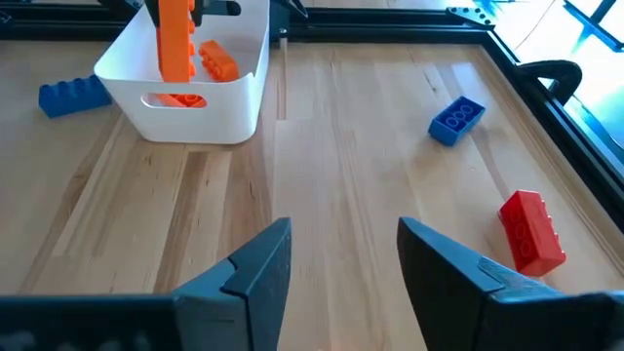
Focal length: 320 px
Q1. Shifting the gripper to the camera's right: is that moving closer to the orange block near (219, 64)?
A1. No.

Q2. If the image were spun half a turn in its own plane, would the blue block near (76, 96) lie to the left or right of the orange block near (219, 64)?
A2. Right.

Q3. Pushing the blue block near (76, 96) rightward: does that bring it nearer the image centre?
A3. Yes.

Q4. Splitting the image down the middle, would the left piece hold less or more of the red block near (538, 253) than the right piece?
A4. Less.

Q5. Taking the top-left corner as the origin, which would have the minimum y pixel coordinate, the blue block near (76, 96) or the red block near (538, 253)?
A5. The blue block.

